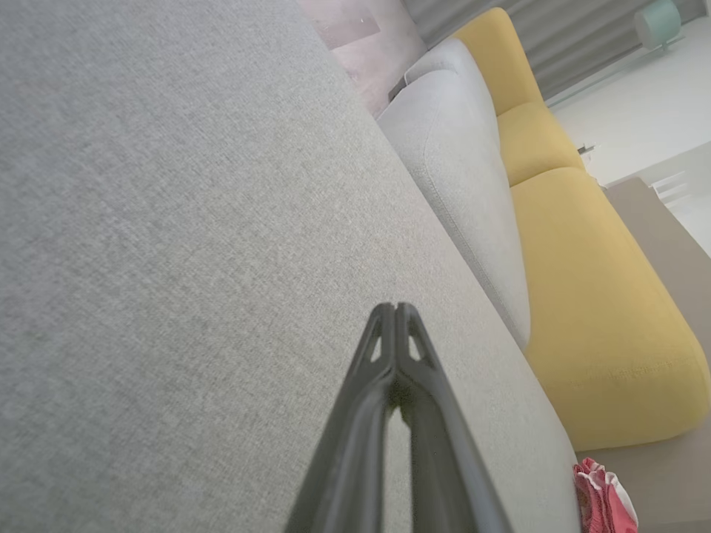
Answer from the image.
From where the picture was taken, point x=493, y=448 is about 0.304 m away.
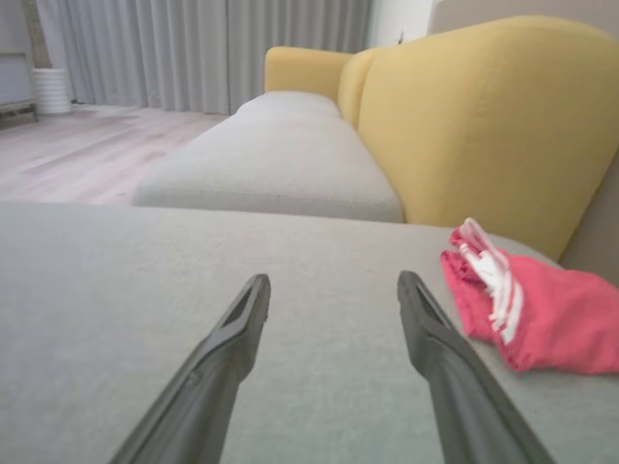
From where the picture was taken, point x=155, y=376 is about 0.196 m away.
